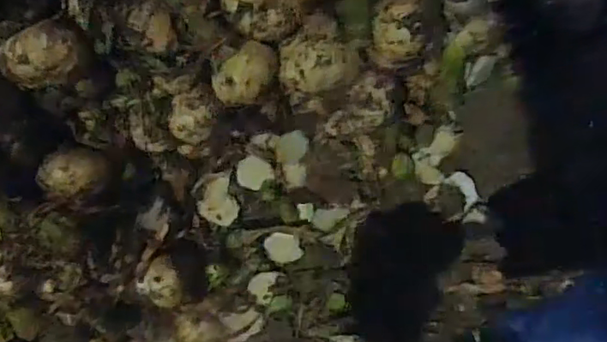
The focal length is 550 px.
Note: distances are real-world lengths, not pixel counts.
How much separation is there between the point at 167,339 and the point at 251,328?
0.270 ft

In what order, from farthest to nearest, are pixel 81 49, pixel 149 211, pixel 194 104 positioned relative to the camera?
pixel 149 211, pixel 194 104, pixel 81 49

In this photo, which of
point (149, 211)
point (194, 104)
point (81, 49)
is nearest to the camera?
point (81, 49)

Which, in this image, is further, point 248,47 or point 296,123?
point 296,123

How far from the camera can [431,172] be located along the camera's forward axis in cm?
46.4

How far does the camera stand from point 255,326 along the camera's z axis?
19.36 inches

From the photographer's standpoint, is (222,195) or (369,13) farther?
(222,195)

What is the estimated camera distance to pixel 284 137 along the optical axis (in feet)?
1.569

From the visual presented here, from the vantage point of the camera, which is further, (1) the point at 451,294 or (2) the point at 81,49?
(1) the point at 451,294

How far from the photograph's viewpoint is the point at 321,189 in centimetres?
47.8

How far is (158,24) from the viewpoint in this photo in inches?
13.74

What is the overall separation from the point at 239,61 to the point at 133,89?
0.319 feet

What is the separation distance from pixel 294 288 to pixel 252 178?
10.4 cm

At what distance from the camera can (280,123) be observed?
474 mm

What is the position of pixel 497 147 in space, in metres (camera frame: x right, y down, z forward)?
(0.159, -0.019, 0.464)

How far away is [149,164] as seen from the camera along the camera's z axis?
0.452 metres

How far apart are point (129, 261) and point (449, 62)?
29.9 centimetres

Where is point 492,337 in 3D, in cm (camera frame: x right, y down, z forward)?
(8.2, 7.2, 24.6)

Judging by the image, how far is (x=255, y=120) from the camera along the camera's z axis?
469mm

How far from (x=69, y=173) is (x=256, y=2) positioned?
179 mm

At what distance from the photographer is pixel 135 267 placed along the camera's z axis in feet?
1.490

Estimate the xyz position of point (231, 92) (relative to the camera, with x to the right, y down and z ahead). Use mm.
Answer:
(-47, -52, 360)

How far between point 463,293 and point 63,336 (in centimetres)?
33.6
